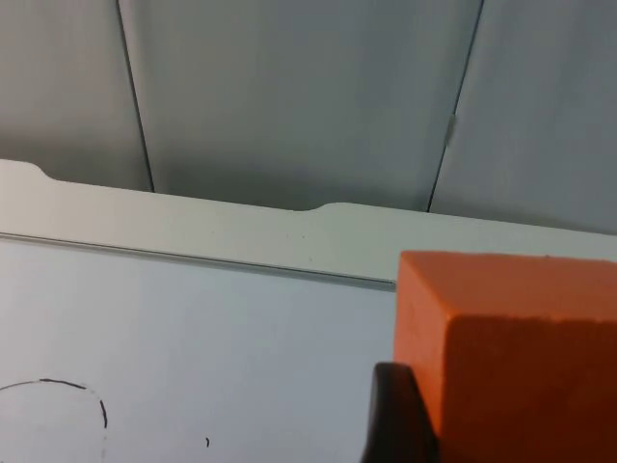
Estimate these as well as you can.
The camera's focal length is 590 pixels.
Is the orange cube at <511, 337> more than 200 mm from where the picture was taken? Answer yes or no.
No.
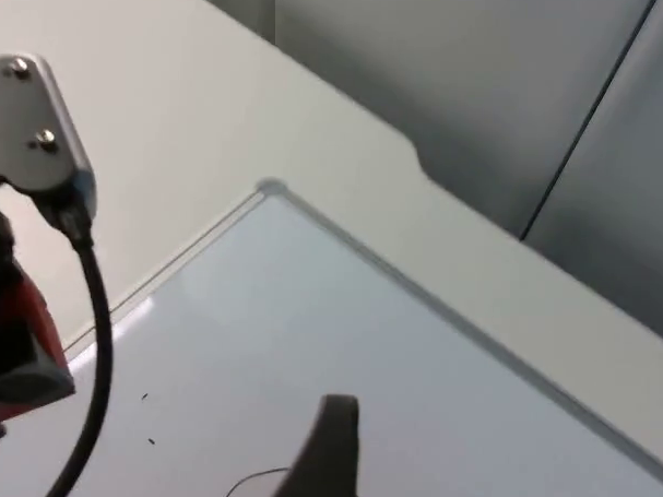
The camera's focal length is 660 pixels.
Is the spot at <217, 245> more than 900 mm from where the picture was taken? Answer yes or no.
No.
